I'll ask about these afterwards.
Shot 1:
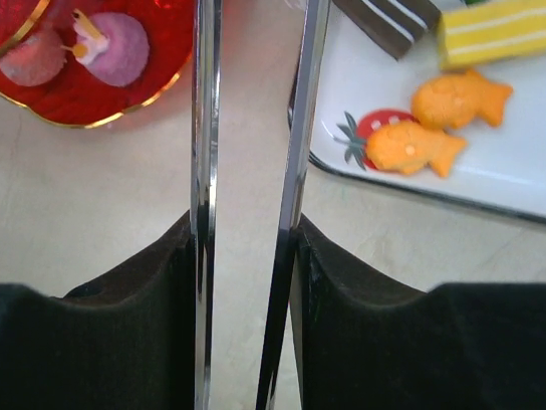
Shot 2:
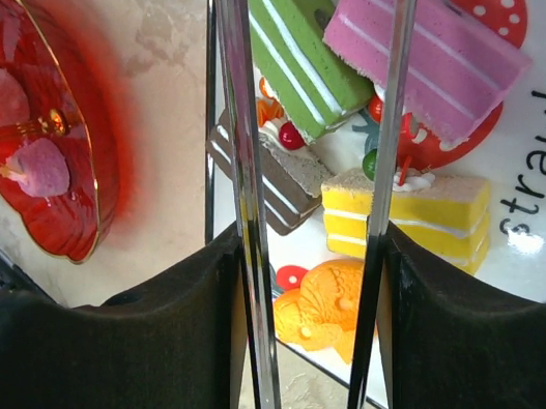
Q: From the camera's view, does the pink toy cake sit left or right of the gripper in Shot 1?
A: Left
